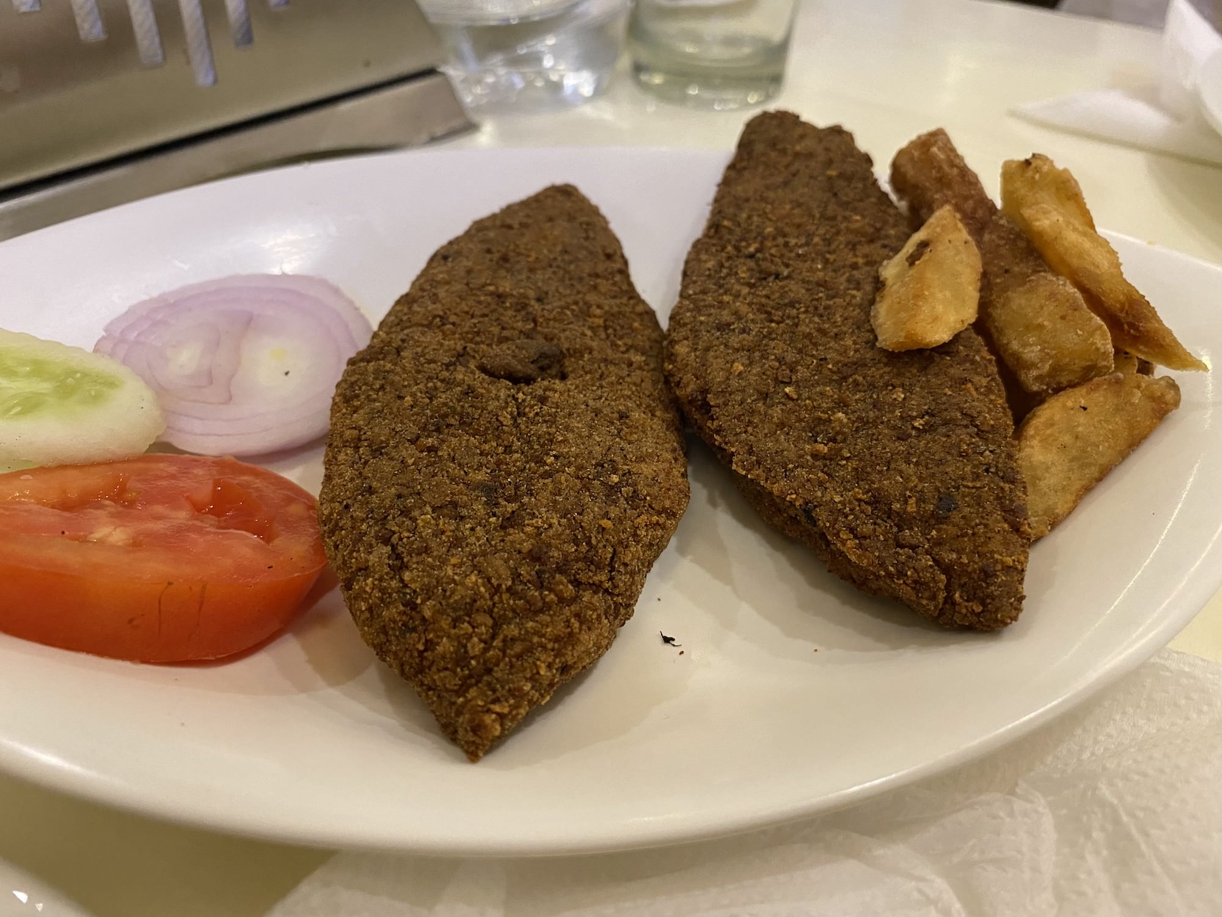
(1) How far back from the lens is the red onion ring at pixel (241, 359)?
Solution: Depth: 24.2 centimeters.
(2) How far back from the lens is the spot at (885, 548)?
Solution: Depth: 19.7 centimeters.
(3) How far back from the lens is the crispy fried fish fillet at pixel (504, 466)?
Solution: Depth: 20.2 centimeters.
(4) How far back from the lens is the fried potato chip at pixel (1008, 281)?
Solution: Depth: 22.7 centimeters.
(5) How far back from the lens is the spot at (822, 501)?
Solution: Depth: 20.2 centimeters.
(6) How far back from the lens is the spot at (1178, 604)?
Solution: Depth: 18.8 centimeters.
